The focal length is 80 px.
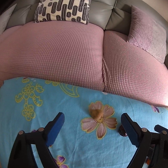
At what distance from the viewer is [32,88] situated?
0.524ft

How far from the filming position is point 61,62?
0.744 ft

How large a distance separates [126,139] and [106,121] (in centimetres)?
7.6

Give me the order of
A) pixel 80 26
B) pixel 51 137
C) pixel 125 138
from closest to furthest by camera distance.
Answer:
pixel 51 137 < pixel 125 138 < pixel 80 26

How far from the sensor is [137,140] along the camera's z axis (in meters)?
0.050

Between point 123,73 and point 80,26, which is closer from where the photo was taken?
point 123,73

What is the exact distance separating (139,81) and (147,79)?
0.223ft

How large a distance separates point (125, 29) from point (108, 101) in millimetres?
599

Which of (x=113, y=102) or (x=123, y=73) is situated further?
(x=123, y=73)

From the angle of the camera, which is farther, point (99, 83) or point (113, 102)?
point (99, 83)

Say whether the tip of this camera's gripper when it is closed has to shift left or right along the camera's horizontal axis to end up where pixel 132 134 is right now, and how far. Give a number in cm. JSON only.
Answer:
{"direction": "right", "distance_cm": 4.0}

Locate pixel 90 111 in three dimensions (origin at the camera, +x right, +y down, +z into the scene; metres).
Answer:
(0.014, 0.059, 0.163)

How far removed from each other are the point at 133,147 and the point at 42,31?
0.562 metres

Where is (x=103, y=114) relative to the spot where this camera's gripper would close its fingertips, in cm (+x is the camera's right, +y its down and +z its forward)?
(2.9, 2.2, 3.7)

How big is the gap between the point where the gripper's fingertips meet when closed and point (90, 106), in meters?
0.043

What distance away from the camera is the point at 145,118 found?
17.4 centimetres

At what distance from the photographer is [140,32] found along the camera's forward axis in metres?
0.329

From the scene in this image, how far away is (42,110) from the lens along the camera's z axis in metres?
0.141

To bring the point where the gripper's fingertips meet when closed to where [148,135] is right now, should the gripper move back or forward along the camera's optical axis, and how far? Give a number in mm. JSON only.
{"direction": "back", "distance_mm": 81}

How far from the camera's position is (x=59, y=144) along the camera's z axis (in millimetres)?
118

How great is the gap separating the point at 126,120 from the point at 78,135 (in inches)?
3.92

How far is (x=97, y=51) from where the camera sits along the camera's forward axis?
30.1 cm

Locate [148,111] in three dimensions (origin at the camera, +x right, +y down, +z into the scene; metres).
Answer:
(0.216, 0.089, 0.188)

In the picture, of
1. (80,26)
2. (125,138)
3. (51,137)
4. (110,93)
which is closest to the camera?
(51,137)

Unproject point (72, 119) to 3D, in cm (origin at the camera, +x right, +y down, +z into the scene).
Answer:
(-2.5, 7.0, 14.8)

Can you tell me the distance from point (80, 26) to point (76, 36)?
0.127 metres

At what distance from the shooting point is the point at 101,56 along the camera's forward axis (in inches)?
12.32
